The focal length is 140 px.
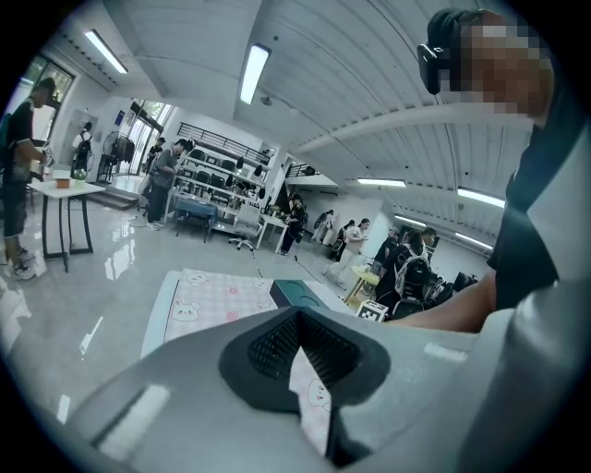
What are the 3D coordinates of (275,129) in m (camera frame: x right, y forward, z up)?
(-0.518, 2.851, 2.619)

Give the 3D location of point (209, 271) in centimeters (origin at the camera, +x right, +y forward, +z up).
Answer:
(-117.3, 166.1, -43.7)

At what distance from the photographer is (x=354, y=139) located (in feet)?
7.252

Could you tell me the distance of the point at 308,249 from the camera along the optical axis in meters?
4.692

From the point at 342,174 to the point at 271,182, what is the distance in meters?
2.254

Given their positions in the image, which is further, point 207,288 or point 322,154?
point 322,154

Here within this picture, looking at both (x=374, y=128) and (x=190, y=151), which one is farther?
(x=190, y=151)

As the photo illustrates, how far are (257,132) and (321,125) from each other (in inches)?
65.32

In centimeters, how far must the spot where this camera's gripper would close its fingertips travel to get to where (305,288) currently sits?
48.9

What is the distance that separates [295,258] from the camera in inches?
134.07

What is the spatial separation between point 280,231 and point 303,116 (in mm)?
2692

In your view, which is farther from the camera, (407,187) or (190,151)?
(407,187)

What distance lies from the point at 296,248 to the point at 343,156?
286.4 centimetres

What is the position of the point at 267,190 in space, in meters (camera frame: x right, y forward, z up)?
(-0.744, 3.342, 1.190)

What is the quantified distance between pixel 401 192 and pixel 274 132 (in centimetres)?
368.4

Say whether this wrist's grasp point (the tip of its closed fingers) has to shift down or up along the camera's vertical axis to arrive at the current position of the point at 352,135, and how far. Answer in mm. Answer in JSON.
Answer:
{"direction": "up", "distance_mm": 1710}

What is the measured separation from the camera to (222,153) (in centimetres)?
251.8

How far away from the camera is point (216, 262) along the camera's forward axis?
6.229 feet

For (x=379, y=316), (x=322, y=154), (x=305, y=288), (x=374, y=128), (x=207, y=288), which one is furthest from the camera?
(x=322, y=154)

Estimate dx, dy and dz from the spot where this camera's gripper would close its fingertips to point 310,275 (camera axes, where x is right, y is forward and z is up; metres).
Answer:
(0.271, 2.708, -0.719)

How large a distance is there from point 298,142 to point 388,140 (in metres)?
2.180

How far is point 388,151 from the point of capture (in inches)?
80.55

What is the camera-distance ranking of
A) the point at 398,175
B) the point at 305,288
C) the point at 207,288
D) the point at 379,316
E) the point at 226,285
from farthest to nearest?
the point at 398,175 → the point at 305,288 → the point at 226,285 → the point at 207,288 → the point at 379,316

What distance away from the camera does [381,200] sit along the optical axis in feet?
13.377

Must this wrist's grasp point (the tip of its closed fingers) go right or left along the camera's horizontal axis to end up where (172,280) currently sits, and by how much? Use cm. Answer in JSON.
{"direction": "left", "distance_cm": 43.0}

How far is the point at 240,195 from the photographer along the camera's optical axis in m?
2.850

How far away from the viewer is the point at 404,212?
4137 millimetres
